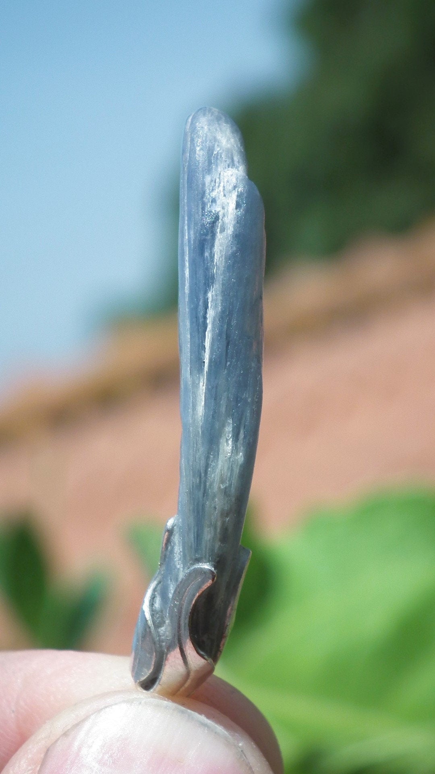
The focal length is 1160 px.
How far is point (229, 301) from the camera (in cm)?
9.0
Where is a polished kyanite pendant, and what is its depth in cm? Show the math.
Position in the image: (207, 409)
Edge pixels: (188, 693), (230, 121)
Apparent size = sqrt((230 - 188)**2 + (693 - 121)**2) = 574 px
Actual size ~ 4.5 cm
Distance from the camera = focal length * actual size / apparent size = 1160 * 4.5 / 574 = 9.1 cm
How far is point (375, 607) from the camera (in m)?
0.14
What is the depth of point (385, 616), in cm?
13.4
